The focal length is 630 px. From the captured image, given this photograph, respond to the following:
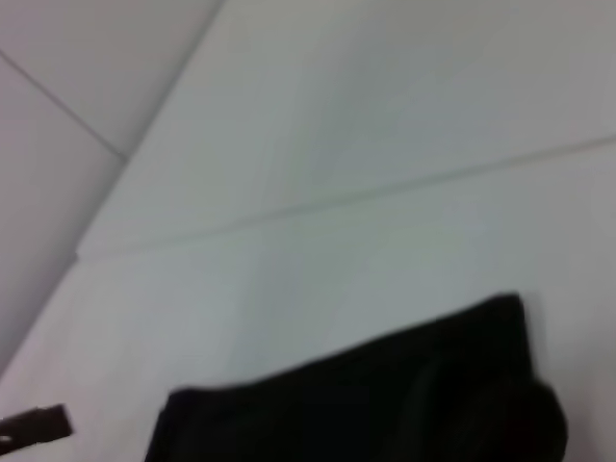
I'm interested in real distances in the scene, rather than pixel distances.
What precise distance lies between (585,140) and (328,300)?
18.6cm

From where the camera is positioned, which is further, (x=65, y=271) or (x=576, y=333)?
(x=65, y=271)

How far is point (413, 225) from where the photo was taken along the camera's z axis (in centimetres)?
41.6

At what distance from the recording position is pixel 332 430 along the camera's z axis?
0.346 m

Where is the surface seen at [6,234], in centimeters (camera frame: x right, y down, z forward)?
(-37.9, 0.5, 80.1)

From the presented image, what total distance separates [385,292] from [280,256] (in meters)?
0.124

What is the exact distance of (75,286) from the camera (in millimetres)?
734

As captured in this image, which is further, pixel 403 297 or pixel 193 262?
pixel 193 262

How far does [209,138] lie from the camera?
731 millimetres

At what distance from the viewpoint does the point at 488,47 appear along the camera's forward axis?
478 mm

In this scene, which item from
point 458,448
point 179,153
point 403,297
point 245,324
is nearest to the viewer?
point 458,448

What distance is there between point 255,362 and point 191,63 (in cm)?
62.8

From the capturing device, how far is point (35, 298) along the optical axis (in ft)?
2.710

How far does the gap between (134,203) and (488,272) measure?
1.702ft

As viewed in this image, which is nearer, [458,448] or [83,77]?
[458,448]

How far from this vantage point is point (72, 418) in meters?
0.558

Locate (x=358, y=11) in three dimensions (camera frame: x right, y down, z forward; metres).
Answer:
(0.053, -0.229, 0.666)

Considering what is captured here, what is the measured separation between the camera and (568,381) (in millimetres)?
286

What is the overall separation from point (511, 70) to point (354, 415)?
0.263 metres

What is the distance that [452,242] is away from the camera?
383mm

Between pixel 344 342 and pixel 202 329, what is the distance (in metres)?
0.158

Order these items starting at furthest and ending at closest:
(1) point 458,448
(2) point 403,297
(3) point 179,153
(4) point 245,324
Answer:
(3) point 179,153, (4) point 245,324, (2) point 403,297, (1) point 458,448

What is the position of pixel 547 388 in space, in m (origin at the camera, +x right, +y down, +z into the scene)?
(0.104, 0.069, 0.276)
